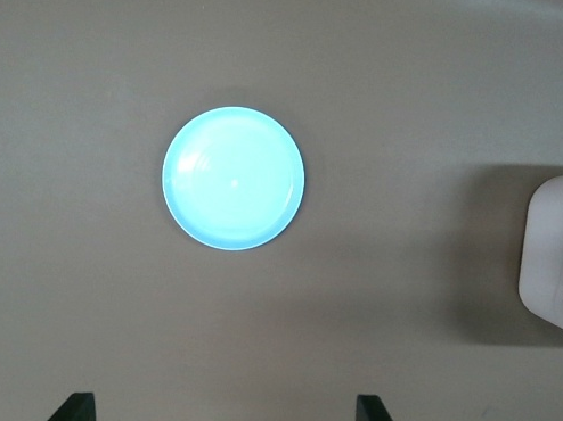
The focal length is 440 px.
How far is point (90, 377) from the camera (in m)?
0.63
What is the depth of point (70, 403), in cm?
14.0
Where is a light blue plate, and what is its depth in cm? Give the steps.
Position in the image: (234, 179)
Endpoints: (162, 178), (304, 178)
Span in the image = 304 - 162 = 142 px
True span ≈ 18.7 cm
Depth = focal length × true span / span in the image = 440 × 18.7 / 142 = 57.9 cm
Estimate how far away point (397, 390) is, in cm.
64.3
